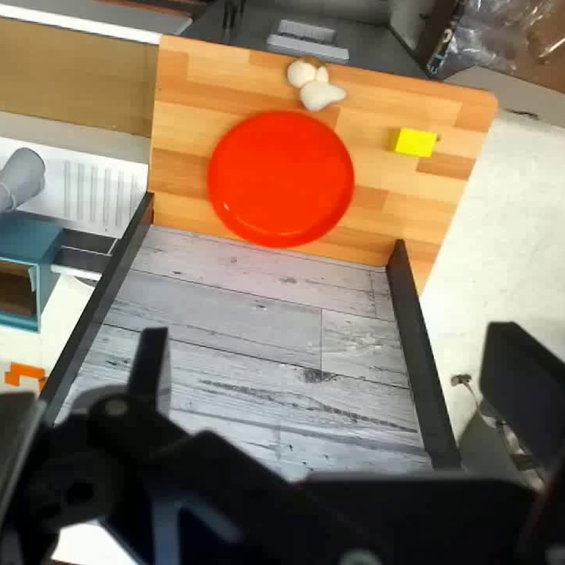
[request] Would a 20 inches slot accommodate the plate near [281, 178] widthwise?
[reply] Yes
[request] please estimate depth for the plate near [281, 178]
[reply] Around 73.6 centimeters
